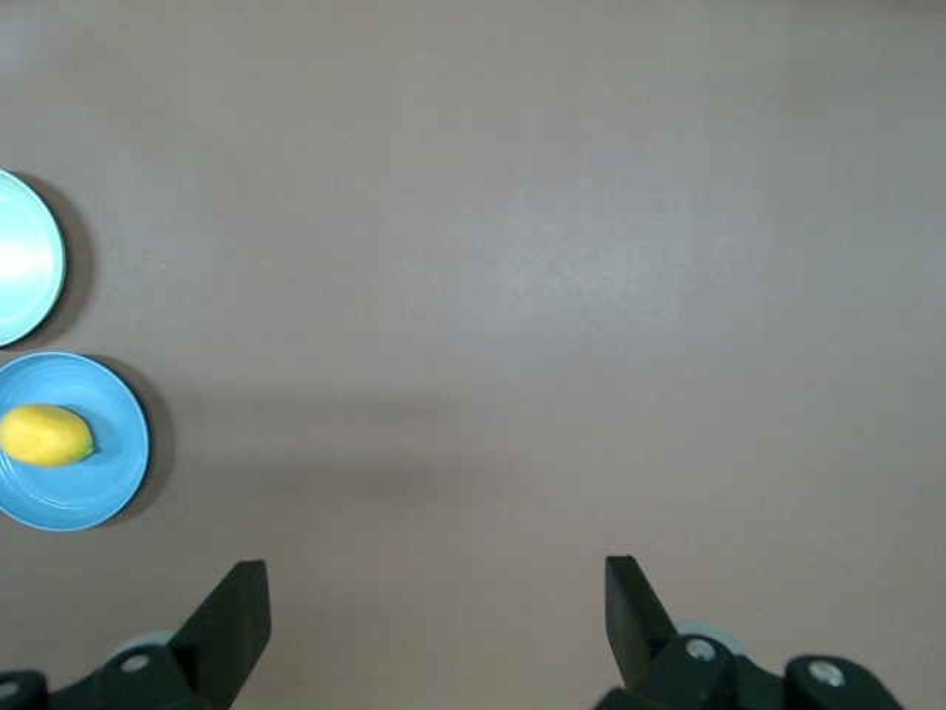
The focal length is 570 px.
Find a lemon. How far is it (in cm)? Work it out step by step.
Pixel: (40, 435)
Edge pixels: (47, 404), (47, 466)
Size in the image = 466 - 404 = 62 px
Real size ≈ 6.6 cm
Distance from the camera = focal length · real size / size in the image = 570 · 6.6 / 62 = 60.7 cm
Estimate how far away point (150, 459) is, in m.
0.649
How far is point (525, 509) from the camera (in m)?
0.643
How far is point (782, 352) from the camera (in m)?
0.623
